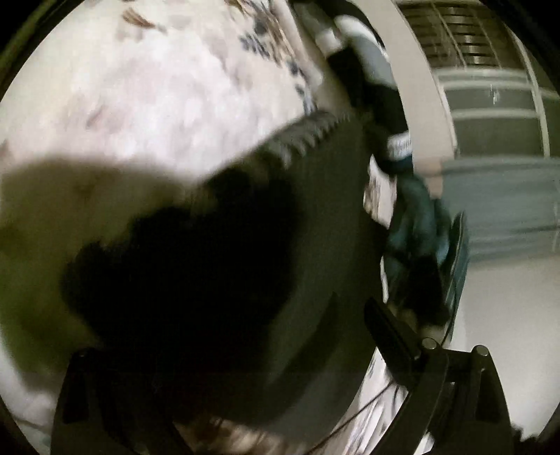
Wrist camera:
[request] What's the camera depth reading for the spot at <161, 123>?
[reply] Depth: 8.2 centimetres.
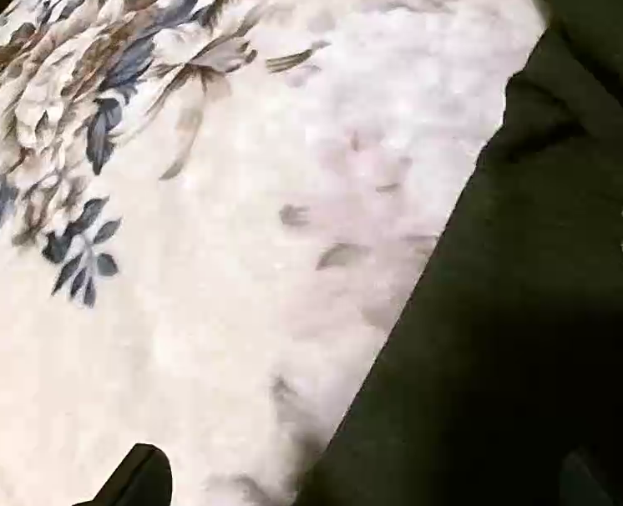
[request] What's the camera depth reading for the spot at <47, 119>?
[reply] Depth: 32.8 centimetres.
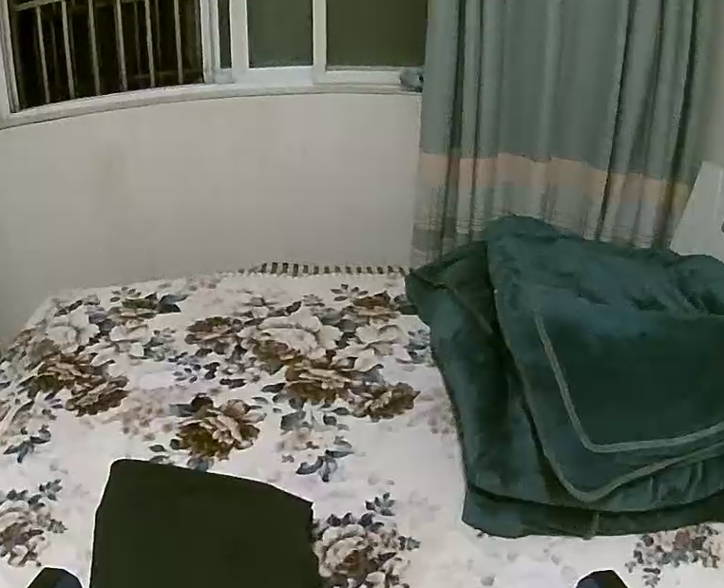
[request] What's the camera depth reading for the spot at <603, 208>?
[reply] Depth: 167.0 centimetres.
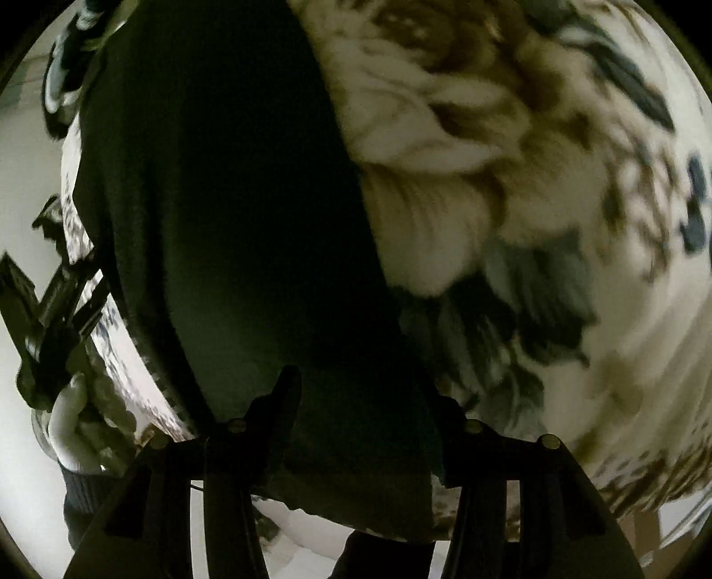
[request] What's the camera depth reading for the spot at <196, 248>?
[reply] Depth: 15.7 centimetres.
